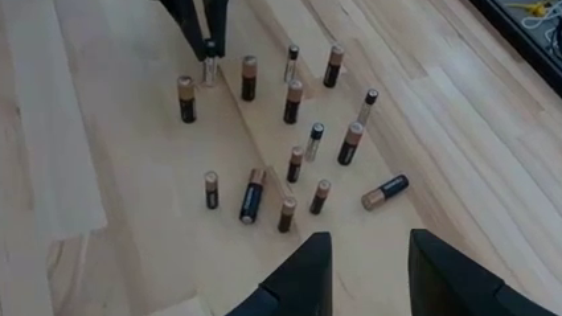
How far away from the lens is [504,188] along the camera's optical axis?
411 mm

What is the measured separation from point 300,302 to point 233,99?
0.382m

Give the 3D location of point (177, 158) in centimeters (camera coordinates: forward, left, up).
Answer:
(39.0, 8.9, 0.0)

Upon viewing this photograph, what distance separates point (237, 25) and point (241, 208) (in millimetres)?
239

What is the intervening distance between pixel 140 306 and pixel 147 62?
0.814ft

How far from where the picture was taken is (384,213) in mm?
379

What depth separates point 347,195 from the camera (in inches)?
15.20

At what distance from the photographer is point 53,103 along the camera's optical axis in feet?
1.343

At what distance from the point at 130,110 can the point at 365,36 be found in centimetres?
28.6

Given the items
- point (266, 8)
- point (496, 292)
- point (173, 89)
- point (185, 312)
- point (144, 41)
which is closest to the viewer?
point (496, 292)

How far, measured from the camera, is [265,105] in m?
0.438

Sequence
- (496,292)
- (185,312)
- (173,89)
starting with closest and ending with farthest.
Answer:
(496,292) → (185,312) → (173,89)

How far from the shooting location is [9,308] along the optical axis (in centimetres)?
30.3

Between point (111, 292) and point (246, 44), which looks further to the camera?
point (246, 44)

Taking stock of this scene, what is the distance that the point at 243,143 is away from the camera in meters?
0.407

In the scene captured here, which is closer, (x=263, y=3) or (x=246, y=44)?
(x=246, y=44)

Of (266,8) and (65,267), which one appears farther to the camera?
(266,8)

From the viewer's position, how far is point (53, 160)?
37.4 cm

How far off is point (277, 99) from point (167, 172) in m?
0.135

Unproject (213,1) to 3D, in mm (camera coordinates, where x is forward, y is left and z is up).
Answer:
(399, 59, 140)

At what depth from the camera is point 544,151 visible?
0.448 meters

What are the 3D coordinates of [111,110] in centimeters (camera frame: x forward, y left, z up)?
(41.2, 15.4, 4.3)

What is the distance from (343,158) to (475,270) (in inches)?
12.75
